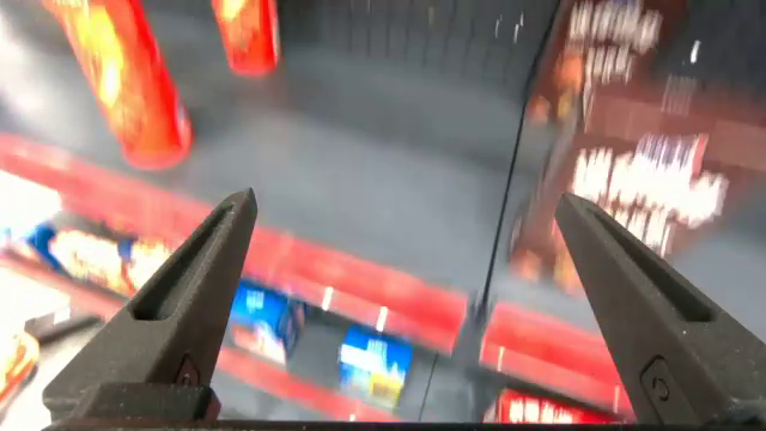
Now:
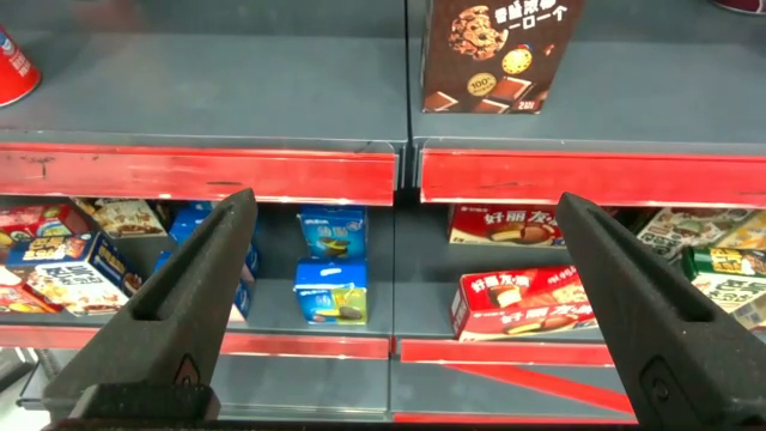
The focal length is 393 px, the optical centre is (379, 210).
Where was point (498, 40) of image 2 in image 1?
hidden
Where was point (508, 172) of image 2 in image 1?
[576, 354]
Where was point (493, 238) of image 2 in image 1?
hidden
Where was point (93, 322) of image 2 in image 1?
hidden
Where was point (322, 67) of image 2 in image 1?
[425, 188]
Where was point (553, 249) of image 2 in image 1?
hidden
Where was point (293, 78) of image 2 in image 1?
[397, 193]
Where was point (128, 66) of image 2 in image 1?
[263, 144]
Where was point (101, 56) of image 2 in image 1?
[244, 128]
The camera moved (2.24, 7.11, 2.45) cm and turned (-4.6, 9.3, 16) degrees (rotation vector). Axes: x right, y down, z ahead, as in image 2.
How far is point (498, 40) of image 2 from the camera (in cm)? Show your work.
Match in image 1: hidden, so can't triangulate
Depth ≈ 25.3 cm
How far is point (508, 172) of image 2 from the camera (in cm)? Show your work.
Match in image 1: (576, 354)
Lens distortion: small
With the camera's turn undone = (576, 354) rotated by (4.6, -9.3, -16) degrees = (524, 265)
Shift in y = 265 − 172 = 93 px
Pixels from centre = 265 − 210 = 55 px
Depth = (focal length × move down − pixels from centre × move ahead) ÷ shift = (393 × 7.11 − 55 × 2.45) ÷ 93 = (2794.23 − 134.75) ÷ 93 = 2659.48 ÷ 93 = 28.6 cm
